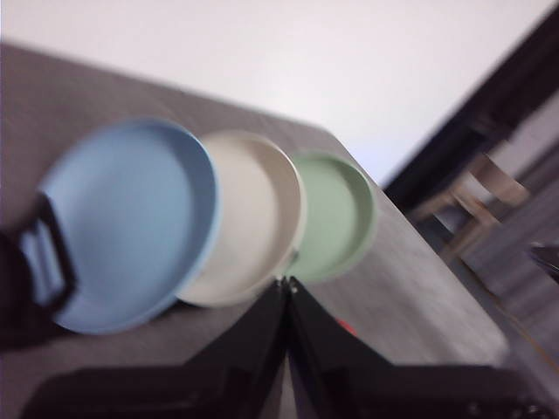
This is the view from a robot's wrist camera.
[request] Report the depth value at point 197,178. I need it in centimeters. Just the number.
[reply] 36.4
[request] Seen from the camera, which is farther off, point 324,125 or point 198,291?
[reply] point 324,125
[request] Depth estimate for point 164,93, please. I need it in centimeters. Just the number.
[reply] 80.0
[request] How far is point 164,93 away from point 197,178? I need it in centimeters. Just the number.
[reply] 50.9
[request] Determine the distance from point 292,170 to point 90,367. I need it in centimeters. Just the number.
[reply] 26.7
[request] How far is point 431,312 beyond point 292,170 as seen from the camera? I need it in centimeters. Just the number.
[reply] 36.5
